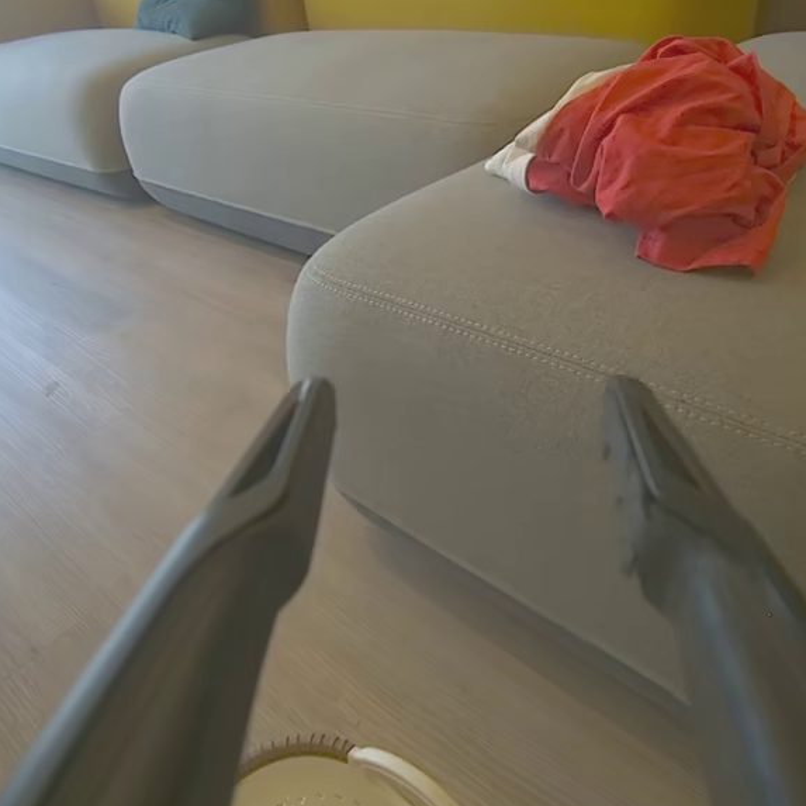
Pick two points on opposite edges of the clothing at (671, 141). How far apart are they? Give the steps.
Physical size ≈ 17.4 cm
Endpoints: (572, 86), (784, 204)
Size in pixels = √((784 − 572)² + (204 − 86)²) = 243 px
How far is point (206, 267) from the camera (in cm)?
138.6
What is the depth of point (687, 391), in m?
0.391
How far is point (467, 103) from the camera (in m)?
0.961
